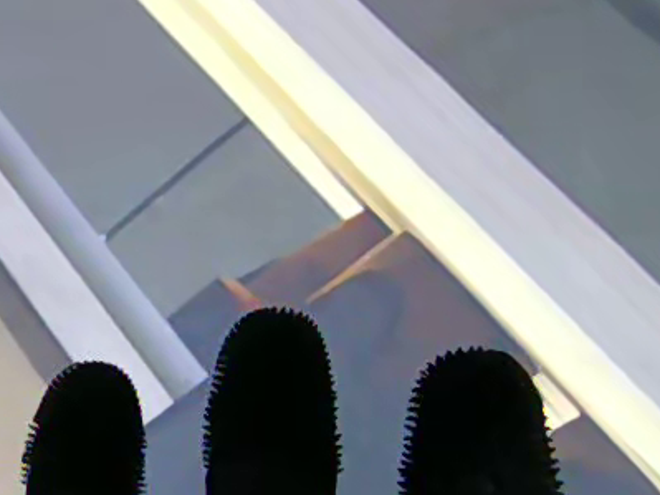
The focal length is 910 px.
What's the distance from my viewpoint to the surface at (455, 219) (cm)? -> 40.7
What distance separates the surface at (37, 371) from the camera (cm)? -> 39.8
distance from camera to the surface at (601, 191) (cm)? -> 40.9
Say the depth of the surface at (601, 168). (in cm) -> 41.1
50 centimeters — is the surface at (588, 472) closer than that to the camera? -> yes
Depth estimate for the surface at (143, 120), please. (in cm) -> 42.5
Find out if the surface at (659, 441) is farther than 90 centimeters from the camera -> no
